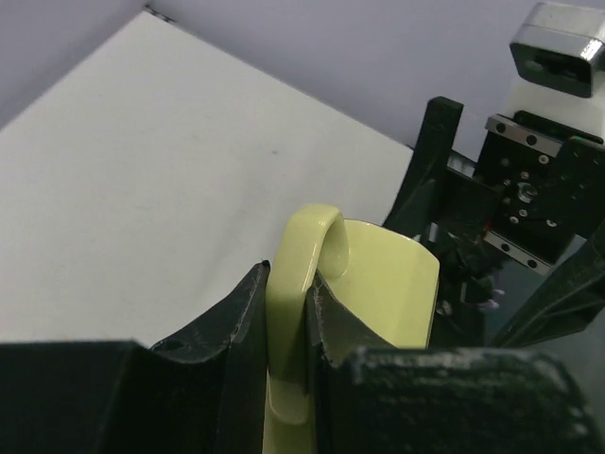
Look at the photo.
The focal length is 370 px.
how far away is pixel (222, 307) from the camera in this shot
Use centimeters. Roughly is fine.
The picture puts pixel (222, 307) at a depth of 10 cm.
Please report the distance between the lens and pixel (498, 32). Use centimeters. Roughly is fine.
The distance between the lens and pixel (498, 32) is 61 cm.
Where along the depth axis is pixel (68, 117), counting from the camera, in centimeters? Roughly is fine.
Looking through the camera, pixel (68, 117) is about 61 cm away.
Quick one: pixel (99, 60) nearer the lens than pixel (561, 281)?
no
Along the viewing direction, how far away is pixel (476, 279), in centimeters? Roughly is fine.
The distance between the lens and pixel (476, 279) is 64 cm.
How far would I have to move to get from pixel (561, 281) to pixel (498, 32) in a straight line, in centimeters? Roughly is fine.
The 3D distance between pixel (561, 281) and pixel (498, 32) comes to 58 cm.
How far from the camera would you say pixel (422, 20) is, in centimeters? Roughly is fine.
The distance between the camera and pixel (422, 20) comes out to 64 cm.
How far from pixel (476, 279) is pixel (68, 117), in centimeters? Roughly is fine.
From pixel (68, 117) to pixel (476, 279) it is 75 cm.
